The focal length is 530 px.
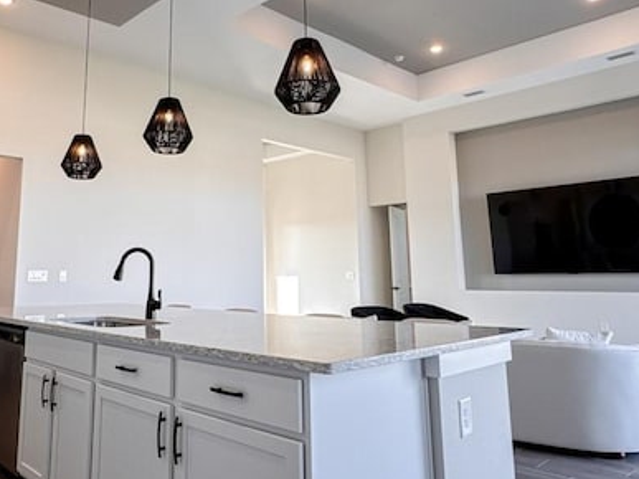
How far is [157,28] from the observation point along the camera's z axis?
486cm

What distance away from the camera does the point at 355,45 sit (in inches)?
249

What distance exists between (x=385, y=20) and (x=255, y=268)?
3.45m

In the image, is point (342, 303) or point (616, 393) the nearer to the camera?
point (616, 393)

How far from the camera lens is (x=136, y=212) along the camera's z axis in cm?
580

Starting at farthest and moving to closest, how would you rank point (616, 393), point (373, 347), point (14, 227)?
point (14, 227), point (616, 393), point (373, 347)

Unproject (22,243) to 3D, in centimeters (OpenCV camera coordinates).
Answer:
(-287, 5, 485)

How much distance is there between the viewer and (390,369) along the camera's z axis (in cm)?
180

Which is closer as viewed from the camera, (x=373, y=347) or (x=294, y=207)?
(x=373, y=347)

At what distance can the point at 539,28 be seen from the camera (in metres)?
6.13

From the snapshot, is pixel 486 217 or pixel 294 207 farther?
pixel 294 207

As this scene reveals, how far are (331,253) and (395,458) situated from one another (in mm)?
7442

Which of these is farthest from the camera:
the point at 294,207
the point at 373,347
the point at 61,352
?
the point at 294,207

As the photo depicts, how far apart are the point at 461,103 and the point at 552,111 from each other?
113 centimetres

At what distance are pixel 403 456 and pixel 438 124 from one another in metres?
6.71

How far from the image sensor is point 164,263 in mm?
6060

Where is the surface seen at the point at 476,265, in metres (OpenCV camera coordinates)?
(2.16, 0.32, 7.97)

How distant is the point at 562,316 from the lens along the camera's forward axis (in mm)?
6986

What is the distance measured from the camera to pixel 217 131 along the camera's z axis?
6.69 metres

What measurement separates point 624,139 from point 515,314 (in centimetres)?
248

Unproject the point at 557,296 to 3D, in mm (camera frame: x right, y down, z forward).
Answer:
(2818, 648, 7020)

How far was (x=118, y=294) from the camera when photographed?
5638 millimetres

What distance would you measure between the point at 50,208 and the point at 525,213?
588 cm
